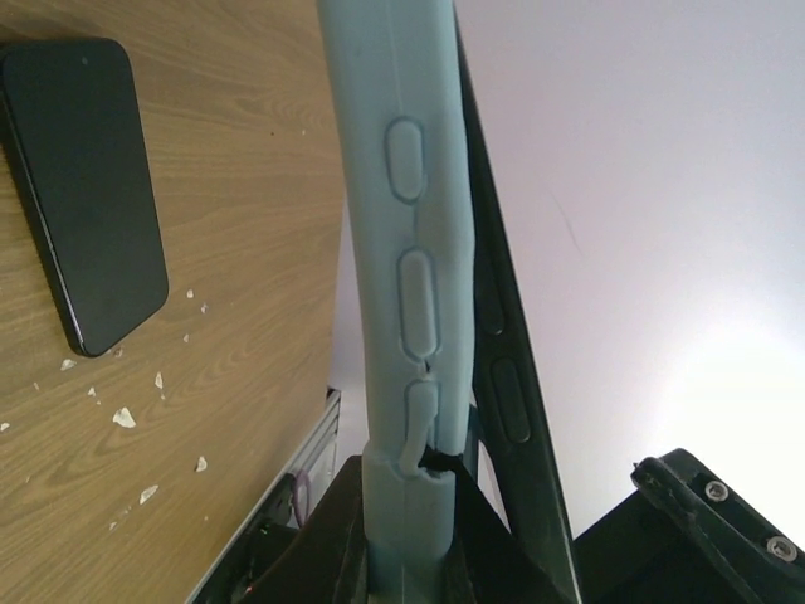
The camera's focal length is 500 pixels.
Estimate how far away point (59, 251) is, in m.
0.219
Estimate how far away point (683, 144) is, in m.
0.618
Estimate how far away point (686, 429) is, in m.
0.718
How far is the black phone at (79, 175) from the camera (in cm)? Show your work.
Physical span ≈ 14.5 cm
Edge pixels: (56, 42), (109, 348)
Apparent span = √((109 - 56)² + (348 - 42)²) = 311 px
Distance = focal length × physical span / apparent span = 500 × 14.5 / 311 = 23.3 cm
